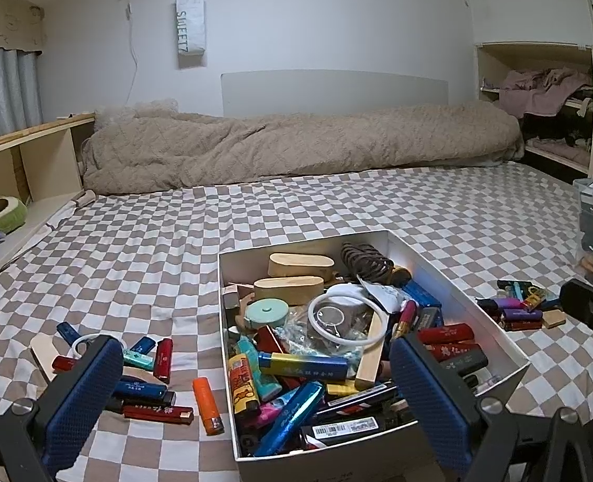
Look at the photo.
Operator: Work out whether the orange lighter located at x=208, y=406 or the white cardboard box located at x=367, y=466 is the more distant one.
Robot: orange lighter
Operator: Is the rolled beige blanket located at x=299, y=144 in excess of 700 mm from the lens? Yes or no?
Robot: Yes
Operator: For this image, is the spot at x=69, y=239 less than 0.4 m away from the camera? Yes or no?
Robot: No
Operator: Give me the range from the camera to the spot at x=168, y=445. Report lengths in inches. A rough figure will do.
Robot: 10
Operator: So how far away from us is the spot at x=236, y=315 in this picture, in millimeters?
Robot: 385
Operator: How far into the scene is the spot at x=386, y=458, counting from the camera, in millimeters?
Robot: 205
